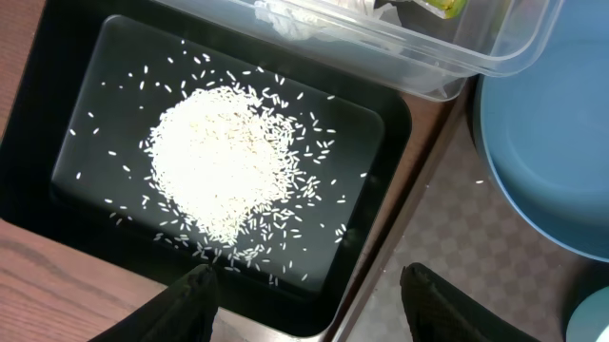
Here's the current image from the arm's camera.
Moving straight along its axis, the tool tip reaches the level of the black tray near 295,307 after 10.9 cm.
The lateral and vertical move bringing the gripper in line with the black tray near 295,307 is 0.9 cm to the left and 14.1 cm down.
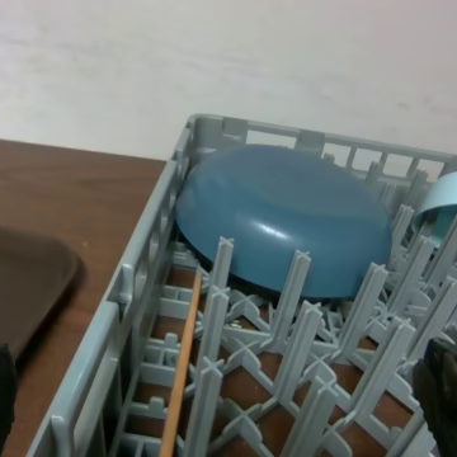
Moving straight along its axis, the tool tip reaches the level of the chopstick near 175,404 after 11.1 cm.
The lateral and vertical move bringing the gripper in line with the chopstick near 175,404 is 2.1 cm to the left and 13.1 cm down.
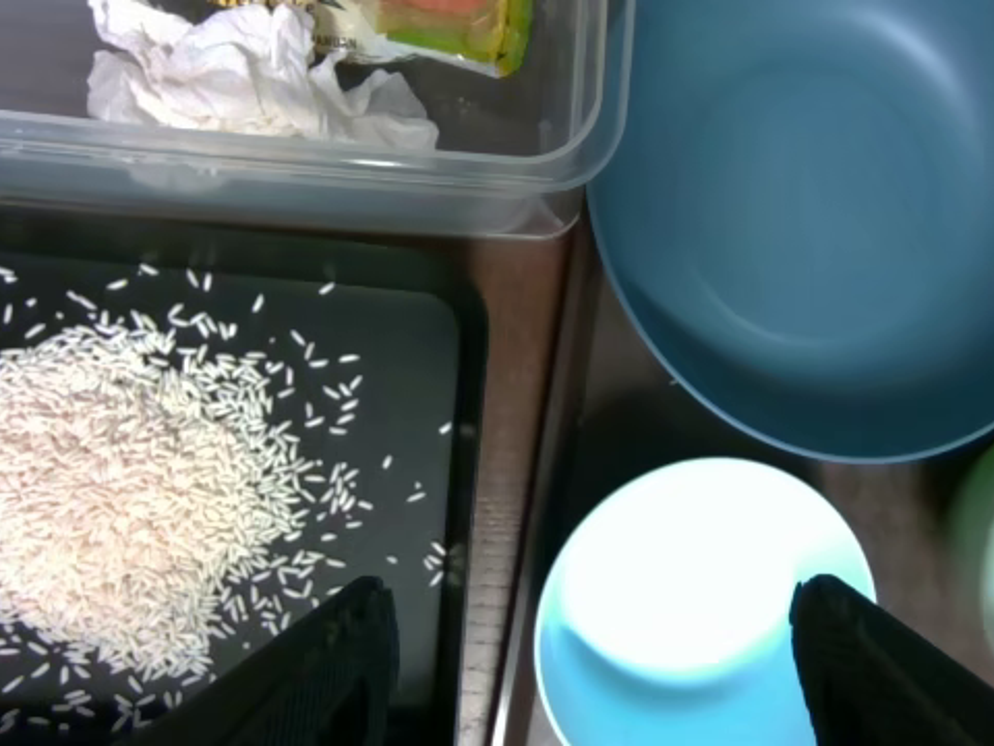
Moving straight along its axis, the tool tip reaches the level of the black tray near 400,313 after 16.6 cm.
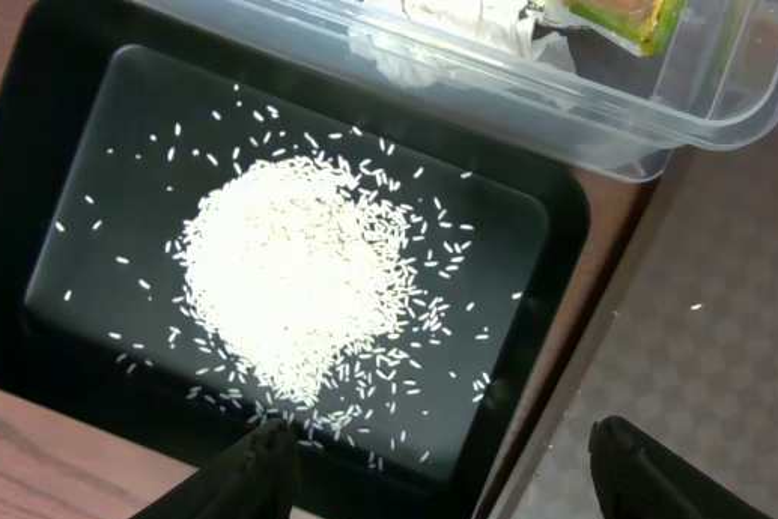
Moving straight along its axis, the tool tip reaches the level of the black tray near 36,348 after 14.5 cm.
